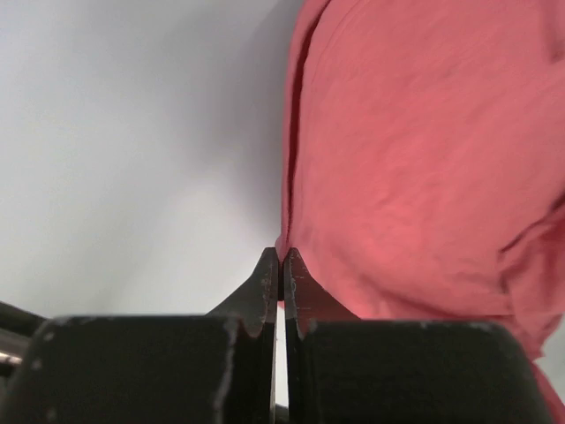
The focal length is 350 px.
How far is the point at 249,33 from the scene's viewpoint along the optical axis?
213mm

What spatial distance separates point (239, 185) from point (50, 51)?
0.135 meters

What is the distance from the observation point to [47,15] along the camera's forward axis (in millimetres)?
182

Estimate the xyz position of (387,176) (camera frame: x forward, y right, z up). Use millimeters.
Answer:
(257, 80, 28)

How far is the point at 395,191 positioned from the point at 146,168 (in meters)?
0.182

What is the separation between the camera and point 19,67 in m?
0.189

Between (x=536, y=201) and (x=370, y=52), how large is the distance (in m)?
0.211

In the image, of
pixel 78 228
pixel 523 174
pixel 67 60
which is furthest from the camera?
pixel 523 174

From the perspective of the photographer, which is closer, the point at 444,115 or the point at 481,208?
the point at 444,115

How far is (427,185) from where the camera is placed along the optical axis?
10.70 inches

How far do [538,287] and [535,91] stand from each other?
0.664 ft

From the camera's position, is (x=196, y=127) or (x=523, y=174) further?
(x=523, y=174)

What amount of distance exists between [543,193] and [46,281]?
407 mm

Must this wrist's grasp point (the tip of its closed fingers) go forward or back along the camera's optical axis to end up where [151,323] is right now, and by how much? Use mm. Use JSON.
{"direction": "back", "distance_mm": 115}

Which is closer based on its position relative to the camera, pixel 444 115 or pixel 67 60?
pixel 67 60

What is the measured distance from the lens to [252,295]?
0.092m

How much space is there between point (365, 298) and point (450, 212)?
0.105 m

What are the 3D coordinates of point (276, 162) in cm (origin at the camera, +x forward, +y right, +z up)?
(25.4, -0.3, 3.8)

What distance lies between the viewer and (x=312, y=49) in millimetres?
205

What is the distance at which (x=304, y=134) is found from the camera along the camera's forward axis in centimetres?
22.8

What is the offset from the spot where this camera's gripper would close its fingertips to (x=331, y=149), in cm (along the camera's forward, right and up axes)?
(8.6, 3.6, 6.2)

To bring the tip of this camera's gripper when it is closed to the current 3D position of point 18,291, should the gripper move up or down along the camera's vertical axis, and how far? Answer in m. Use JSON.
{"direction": "down", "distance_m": 0.038}

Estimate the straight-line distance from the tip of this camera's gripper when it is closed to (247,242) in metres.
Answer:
0.127

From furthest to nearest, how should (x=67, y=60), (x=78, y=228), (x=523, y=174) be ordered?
(x=523, y=174) → (x=78, y=228) → (x=67, y=60)

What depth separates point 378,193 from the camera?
261 millimetres

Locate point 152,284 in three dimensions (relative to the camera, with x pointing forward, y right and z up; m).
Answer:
(0.267, -0.100, -0.055)

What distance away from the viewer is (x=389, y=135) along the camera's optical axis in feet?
0.795
